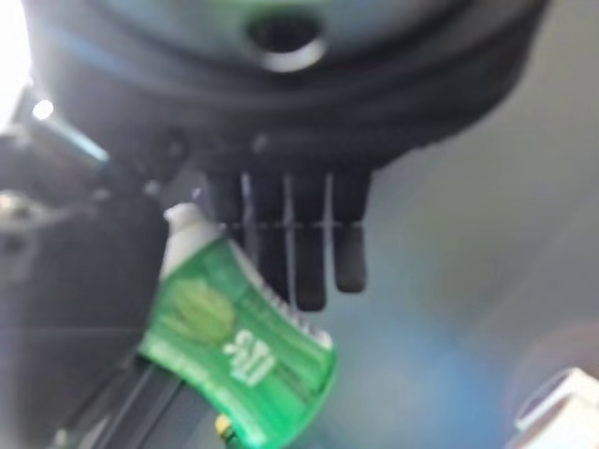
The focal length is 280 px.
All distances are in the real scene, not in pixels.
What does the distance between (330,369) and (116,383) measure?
63 mm

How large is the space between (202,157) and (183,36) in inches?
1.28

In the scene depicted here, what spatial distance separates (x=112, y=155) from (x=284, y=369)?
0.08 meters

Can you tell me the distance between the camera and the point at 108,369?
0.211 feet

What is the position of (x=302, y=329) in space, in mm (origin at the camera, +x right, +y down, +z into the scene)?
(1, 32, 94)

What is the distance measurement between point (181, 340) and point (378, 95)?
0.08m

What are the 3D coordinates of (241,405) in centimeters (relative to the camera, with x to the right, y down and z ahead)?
(-1.8, 5.3, 8.8)

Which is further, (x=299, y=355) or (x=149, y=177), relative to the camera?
(x=299, y=355)

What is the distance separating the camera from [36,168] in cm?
5.4

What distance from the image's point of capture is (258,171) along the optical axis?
0.09 metres

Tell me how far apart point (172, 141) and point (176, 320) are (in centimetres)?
5.0

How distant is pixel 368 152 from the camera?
0.07 meters

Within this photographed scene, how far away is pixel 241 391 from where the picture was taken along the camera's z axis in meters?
0.09

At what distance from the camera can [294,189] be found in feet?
0.31

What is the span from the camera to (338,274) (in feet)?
0.36

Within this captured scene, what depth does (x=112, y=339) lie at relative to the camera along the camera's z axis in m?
0.06

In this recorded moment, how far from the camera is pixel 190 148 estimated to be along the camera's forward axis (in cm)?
6.7

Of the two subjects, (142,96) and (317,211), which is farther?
(317,211)

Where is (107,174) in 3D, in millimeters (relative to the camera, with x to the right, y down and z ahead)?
(-41, -13, 61)

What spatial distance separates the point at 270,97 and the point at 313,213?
56 millimetres

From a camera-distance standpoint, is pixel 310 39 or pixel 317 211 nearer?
pixel 310 39
